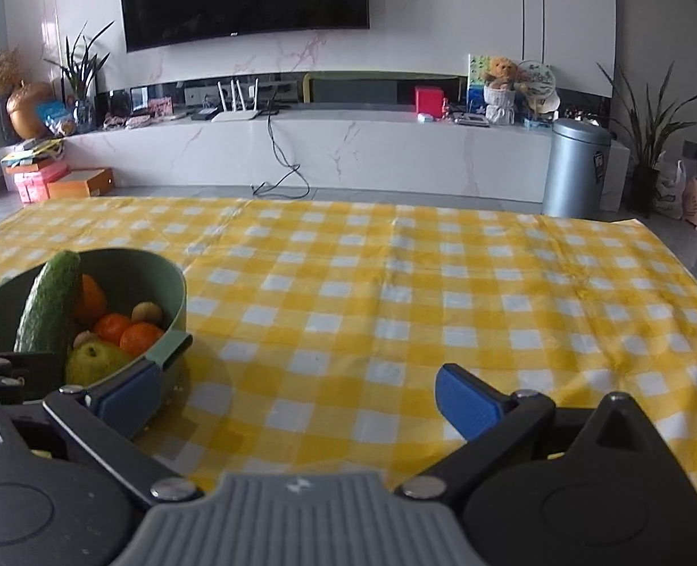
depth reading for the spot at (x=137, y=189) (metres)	1.86
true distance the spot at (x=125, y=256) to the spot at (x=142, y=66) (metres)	2.03
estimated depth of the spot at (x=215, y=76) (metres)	1.83
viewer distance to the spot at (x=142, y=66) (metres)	1.82
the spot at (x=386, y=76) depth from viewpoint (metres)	1.78
